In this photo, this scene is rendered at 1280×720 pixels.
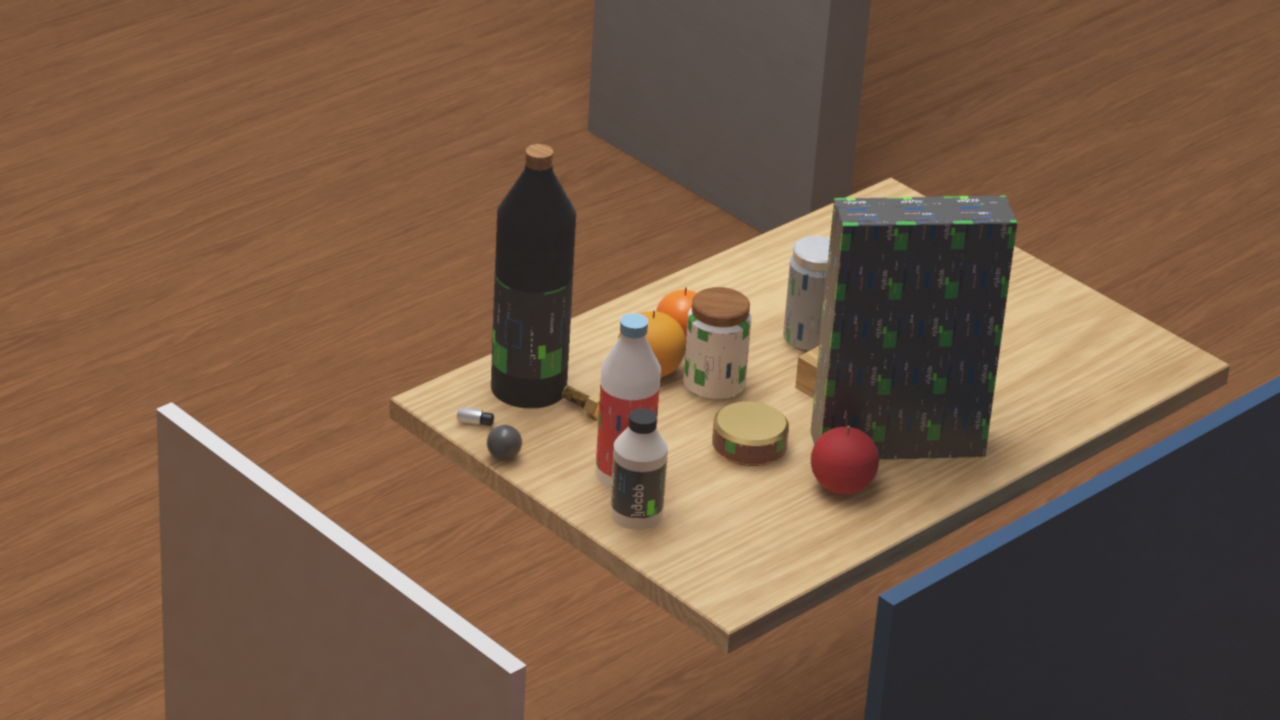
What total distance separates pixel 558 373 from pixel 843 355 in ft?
1.11

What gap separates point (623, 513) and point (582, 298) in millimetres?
1676

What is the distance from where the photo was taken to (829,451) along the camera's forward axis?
3619 mm

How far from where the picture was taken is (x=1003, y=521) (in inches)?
188.26

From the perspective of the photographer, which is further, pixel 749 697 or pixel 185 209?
pixel 185 209

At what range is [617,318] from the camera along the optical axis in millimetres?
3933

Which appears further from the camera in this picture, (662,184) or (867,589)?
(662,184)

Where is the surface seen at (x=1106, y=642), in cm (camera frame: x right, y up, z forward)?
(49.8, -30.1, 353.8)

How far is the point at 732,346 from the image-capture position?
3755 mm

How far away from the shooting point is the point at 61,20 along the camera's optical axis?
5.91m

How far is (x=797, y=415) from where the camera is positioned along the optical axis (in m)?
3.78

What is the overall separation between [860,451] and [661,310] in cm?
36.5

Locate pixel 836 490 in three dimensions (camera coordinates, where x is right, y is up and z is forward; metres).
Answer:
(0.215, -0.143, 3.634)

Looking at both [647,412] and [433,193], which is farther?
[433,193]

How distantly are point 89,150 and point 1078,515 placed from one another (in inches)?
102.31

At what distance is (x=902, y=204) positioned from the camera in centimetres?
358.3

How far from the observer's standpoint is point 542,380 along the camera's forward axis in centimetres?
374.5
